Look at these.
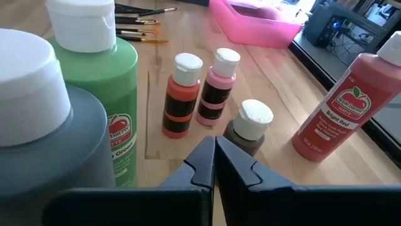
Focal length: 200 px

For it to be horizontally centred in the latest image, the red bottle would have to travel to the left.
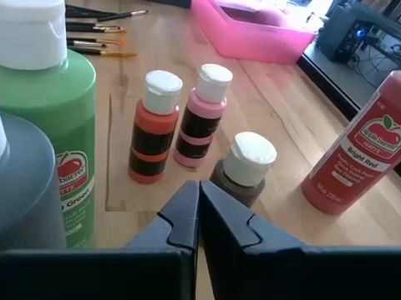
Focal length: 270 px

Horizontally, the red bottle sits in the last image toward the right.
